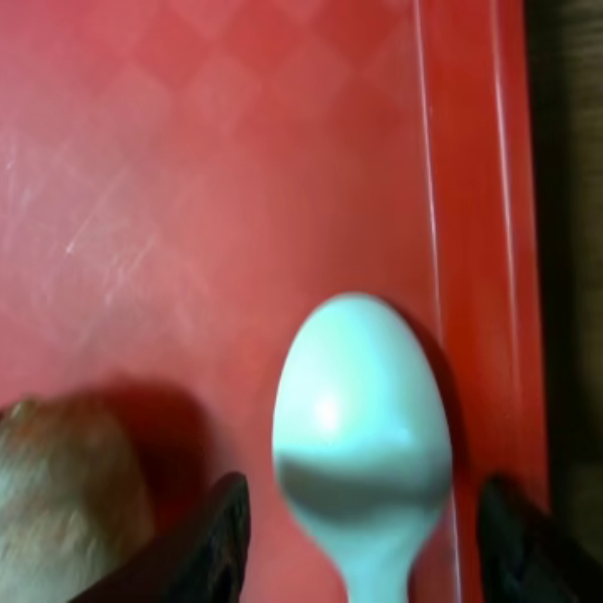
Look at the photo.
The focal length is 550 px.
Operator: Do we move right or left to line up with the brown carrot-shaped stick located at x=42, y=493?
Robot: Left.
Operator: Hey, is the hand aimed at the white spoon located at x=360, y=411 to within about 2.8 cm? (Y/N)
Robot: Y.
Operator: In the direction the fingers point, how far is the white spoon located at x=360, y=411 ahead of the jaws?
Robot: 0.3 in.
